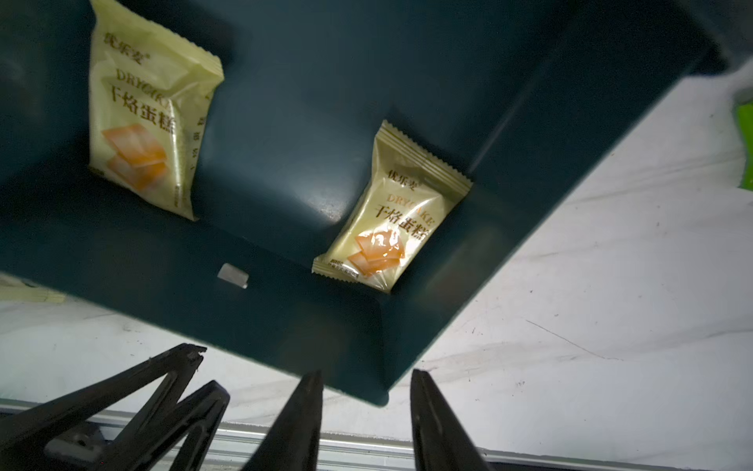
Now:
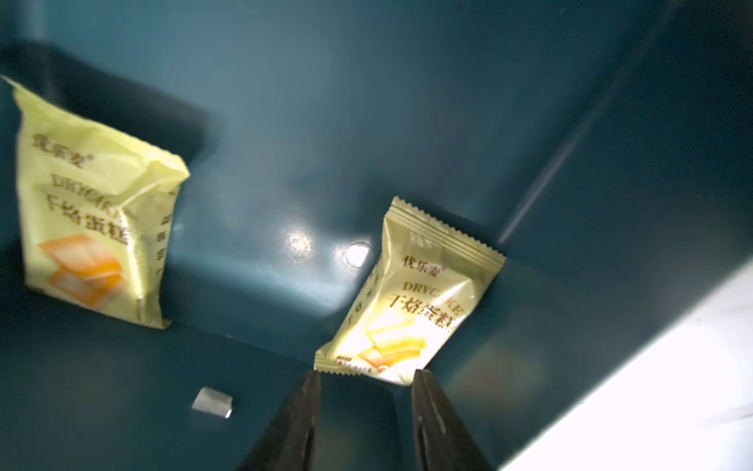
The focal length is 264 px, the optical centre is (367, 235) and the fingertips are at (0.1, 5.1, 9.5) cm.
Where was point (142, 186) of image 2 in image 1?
[187, 83]
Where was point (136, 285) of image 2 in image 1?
[176, 173]
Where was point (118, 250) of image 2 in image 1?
[164, 139]
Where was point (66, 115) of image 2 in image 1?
[129, 19]
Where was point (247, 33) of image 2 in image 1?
out of view
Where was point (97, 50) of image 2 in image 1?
out of view
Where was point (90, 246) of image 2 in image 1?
[142, 135]
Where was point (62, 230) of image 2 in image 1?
[121, 120]
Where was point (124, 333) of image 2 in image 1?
[162, 221]
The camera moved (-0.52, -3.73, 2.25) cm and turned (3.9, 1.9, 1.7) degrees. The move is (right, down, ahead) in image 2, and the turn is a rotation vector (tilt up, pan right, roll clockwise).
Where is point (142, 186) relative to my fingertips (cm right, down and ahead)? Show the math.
Match in image 1: (187, 83)
Lens distortion: small, but non-square pixels can throw off triangulation
Depth by eye ≈ 8.8 cm
Right of the camera = (x - centre x) * depth / focal length = (142 - 367) * 8.8 / 264 = -7.5 cm
Down from the camera = (y - centre y) * depth / focal length = (186 - 235) * 8.8 / 264 = -1.6 cm
Offset = (right, down, depth) - fingertips = (-7.5, -1.6, 8.8) - (0.1, 5.1, 9.5) = (-7.6, -6.7, -0.7) cm
Is that point where the fingertips would close? no
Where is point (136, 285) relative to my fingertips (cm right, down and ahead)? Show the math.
Match in image 1: (176, 173)
Lens distortion: small, but non-square pixels can throw off triangulation
Depth by eye ≈ 10.4 cm
Right of the camera ≈ -9.1 cm
Down from the camera ≈ 1.8 cm
Offset = (right, down, depth) - fingertips = (-9.1, 1.8, 10.4) - (0.1, 5.1, 9.5) = (-9.2, -3.3, 0.9) cm
Is that point where the fingertips would close? no
